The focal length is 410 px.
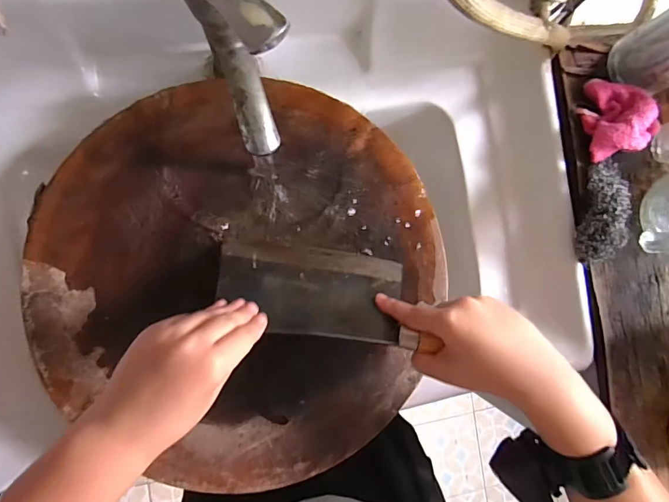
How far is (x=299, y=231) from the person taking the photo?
412 mm

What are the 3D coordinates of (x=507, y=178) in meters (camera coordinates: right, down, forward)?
(0.204, -0.085, 0.473)

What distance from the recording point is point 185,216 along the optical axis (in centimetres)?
40.0

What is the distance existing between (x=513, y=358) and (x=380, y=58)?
356mm

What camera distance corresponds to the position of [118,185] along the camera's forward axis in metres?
0.395

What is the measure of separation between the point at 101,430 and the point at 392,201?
1.010 feet

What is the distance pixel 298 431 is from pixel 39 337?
0.239 meters

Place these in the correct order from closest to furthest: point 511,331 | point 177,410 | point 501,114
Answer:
point 177,410 < point 511,331 < point 501,114

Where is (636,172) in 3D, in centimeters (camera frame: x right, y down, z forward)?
(35.7, -9.3, 47.0)

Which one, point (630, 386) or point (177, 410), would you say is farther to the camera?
point (630, 386)

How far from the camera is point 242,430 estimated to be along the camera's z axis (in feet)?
1.247

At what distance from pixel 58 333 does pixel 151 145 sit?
187 mm

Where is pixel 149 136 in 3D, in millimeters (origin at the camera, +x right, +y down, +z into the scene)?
(-176, -109, 402)

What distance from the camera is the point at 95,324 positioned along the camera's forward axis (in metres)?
0.376

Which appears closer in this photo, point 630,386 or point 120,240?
point 120,240

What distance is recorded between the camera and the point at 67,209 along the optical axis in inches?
15.15

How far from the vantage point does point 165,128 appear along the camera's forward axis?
40.5 cm

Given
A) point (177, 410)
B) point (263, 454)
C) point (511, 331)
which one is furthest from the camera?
point (263, 454)

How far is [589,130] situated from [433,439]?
3.736 feet

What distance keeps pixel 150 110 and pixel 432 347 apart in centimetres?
34.1

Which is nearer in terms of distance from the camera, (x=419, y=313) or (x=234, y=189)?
(x=419, y=313)

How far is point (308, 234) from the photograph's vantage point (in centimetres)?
41.3

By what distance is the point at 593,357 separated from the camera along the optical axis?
17.80 inches
